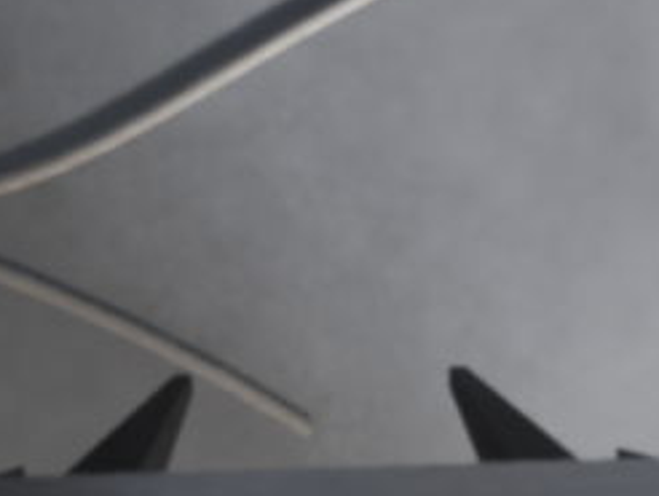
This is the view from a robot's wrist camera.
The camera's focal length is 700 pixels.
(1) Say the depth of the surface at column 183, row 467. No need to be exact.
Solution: 278 mm.
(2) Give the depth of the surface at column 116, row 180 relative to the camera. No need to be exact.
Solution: 258 mm.
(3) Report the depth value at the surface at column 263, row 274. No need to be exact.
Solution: 265 mm.
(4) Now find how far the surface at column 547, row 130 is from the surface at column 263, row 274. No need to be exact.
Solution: 119 mm.
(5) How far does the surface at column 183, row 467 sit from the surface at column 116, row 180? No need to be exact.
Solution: 114 mm.
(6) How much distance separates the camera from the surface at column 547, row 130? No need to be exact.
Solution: 259 mm.
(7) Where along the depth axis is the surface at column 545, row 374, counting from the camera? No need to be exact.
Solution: 275 mm.
